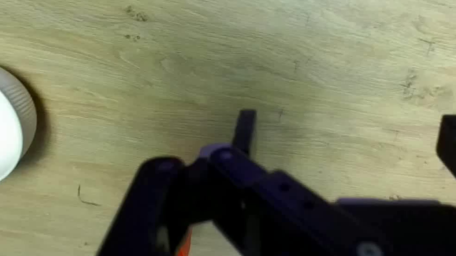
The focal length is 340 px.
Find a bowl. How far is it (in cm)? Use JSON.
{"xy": [0, 130], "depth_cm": 41.0}
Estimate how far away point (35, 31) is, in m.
0.391
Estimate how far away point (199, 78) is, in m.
0.414
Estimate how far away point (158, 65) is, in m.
0.407
